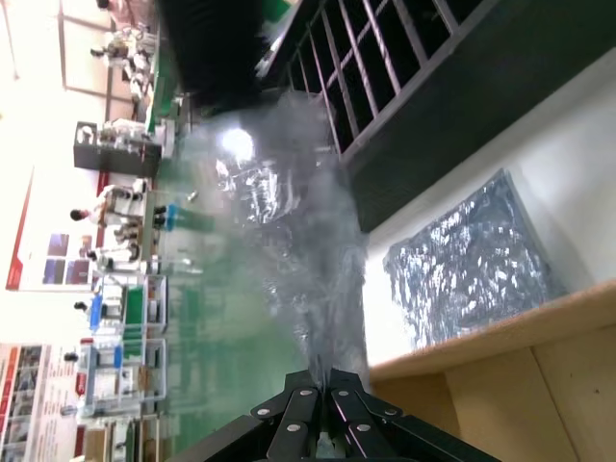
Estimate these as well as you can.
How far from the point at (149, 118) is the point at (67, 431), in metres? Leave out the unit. 5.33
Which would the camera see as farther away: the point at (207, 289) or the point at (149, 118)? point at (149, 118)
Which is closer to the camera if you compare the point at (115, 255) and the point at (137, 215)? point at (137, 215)
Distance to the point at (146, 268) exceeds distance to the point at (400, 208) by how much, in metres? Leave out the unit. 6.00
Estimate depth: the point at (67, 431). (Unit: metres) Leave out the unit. 6.24
